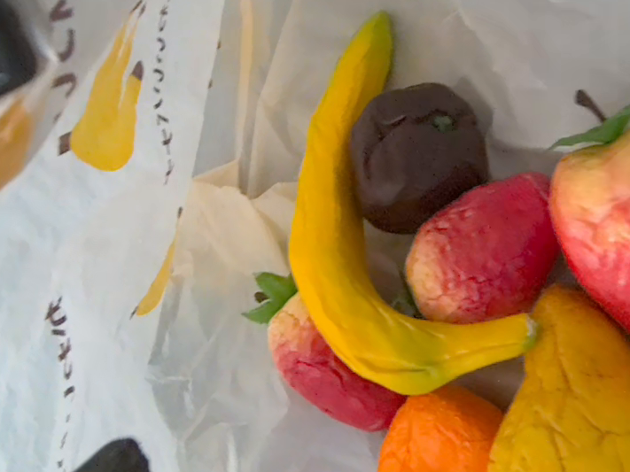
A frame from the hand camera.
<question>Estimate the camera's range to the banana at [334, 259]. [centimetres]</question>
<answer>Close to 25.1 cm.</answer>
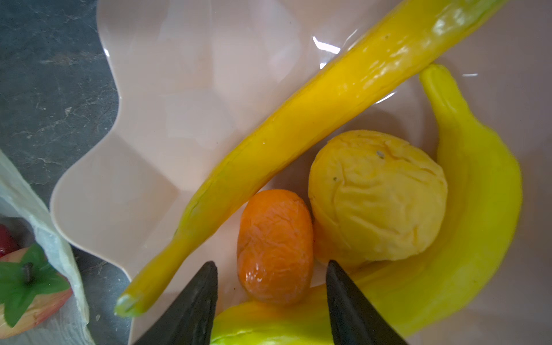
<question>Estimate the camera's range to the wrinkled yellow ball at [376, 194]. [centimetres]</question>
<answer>Close to 8.3 cm.</answer>
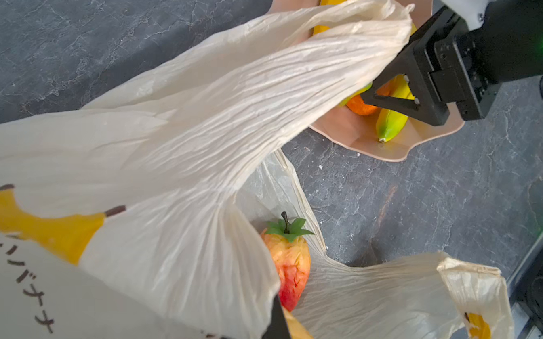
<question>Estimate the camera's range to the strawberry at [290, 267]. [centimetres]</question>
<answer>Close to 24.9 cm.</answer>
